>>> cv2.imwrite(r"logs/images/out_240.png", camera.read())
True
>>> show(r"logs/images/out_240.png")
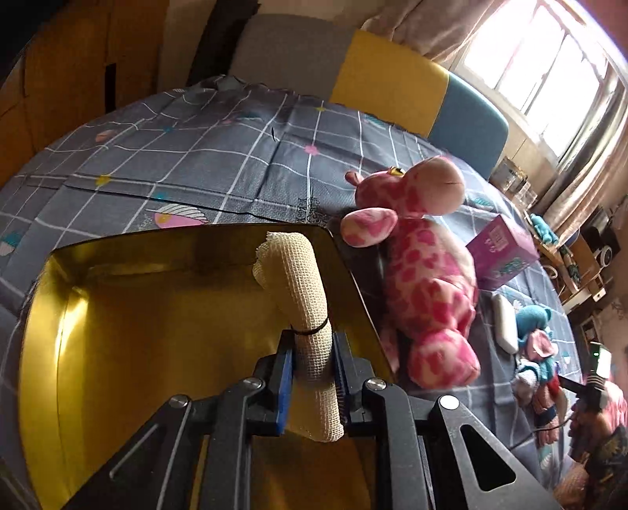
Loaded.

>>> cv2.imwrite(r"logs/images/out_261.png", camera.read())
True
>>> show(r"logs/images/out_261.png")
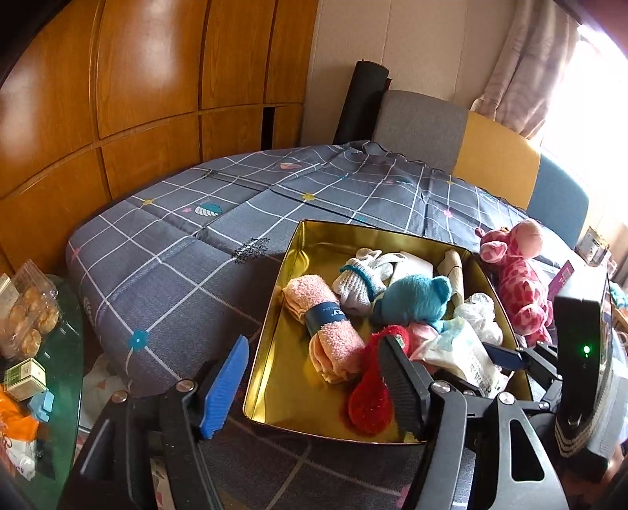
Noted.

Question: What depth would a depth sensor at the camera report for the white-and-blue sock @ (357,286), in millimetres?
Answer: 255 mm.

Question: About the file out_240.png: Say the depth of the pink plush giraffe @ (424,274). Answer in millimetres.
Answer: 185 mm.

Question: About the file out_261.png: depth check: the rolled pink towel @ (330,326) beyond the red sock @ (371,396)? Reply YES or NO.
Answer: YES.

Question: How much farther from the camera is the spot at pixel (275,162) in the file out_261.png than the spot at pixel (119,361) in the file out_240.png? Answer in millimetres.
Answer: 510 mm.

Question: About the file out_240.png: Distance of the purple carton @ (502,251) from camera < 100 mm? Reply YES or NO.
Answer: NO.

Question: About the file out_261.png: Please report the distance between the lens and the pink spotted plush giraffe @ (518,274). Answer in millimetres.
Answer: 264 mm.

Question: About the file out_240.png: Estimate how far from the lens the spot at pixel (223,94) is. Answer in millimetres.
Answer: 520 mm.

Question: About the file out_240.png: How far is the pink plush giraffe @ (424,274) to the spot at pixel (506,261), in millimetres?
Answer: 202 mm.

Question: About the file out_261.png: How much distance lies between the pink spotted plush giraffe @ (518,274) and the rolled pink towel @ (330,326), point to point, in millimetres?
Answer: 302 mm.

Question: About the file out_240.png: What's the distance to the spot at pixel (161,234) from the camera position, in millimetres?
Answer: 168 mm.

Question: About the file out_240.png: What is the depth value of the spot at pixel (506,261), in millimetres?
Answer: 262 mm.

